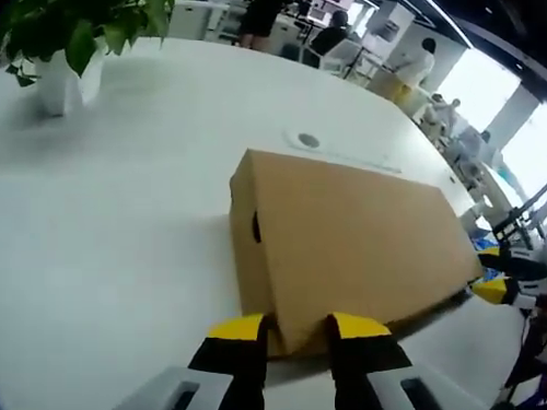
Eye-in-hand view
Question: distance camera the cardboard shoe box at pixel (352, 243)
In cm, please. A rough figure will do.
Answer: 15 cm

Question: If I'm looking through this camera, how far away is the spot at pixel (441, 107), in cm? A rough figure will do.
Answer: 291 cm

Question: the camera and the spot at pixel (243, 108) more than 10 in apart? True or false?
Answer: true

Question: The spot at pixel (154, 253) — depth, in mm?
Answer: 197 mm

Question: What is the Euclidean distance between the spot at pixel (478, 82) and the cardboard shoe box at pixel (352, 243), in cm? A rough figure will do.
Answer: 555 cm

